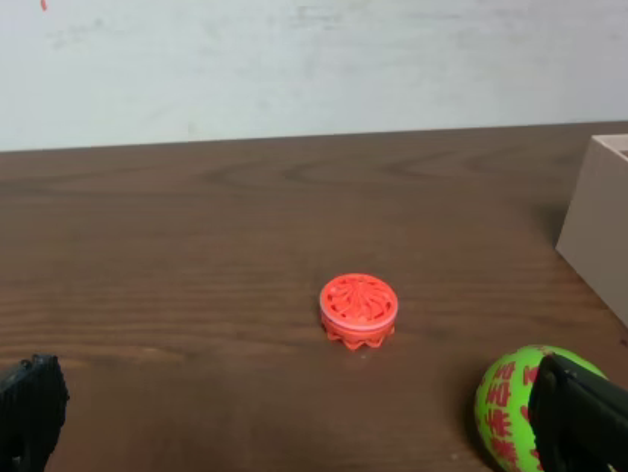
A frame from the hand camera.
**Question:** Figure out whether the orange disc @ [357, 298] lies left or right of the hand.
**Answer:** Right

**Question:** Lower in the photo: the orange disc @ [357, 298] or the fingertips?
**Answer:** The fingertips

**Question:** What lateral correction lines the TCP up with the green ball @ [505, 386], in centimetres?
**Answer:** Right 10.3cm

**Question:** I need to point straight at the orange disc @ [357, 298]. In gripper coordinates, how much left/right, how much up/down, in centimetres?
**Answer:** Right 4.5cm, then down 12.9cm

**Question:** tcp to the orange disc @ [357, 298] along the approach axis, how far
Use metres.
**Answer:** 0.201m

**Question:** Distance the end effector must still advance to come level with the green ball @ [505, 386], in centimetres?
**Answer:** 10.1cm

